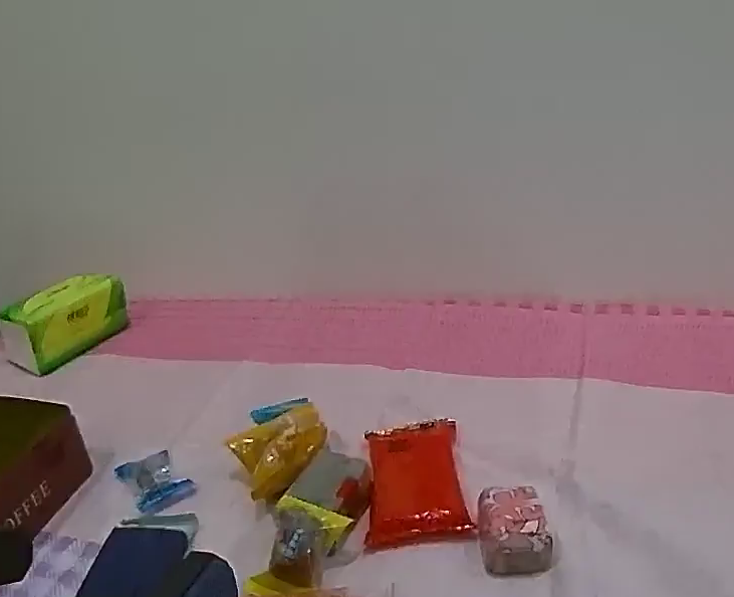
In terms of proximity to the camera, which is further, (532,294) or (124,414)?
(532,294)

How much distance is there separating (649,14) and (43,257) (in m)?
0.80

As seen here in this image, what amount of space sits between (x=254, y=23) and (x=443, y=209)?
0.28 m

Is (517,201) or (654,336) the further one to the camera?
(517,201)

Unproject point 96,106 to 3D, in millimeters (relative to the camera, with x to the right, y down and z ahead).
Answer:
(-339, -239, 688)

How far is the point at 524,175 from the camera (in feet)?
1.87

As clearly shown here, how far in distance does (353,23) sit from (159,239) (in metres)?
0.34

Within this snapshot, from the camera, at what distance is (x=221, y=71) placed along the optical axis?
62.7 centimetres

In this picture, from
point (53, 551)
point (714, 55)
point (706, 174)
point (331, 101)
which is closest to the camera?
point (53, 551)

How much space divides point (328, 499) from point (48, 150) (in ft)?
2.15

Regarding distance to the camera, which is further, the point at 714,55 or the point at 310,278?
the point at 310,278

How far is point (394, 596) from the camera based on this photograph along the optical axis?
0.28 m

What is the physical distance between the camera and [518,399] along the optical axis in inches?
17.62

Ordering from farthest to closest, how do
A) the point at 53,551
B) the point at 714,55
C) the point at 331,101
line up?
the point at 331,101 > the point at 714,55 > the point at 53,551

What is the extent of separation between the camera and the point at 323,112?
0.61 meters

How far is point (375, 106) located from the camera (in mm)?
593

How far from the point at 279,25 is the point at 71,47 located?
29.5 cm

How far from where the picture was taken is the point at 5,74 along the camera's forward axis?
716mm

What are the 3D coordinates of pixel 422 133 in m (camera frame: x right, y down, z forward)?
(0.049, -0.161, 0.588)

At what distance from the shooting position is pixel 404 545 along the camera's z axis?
1.047 feet

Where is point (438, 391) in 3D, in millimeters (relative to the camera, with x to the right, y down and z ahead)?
(55, 72, 472)

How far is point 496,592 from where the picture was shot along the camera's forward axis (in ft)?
0.91

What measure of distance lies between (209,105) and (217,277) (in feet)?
0.65
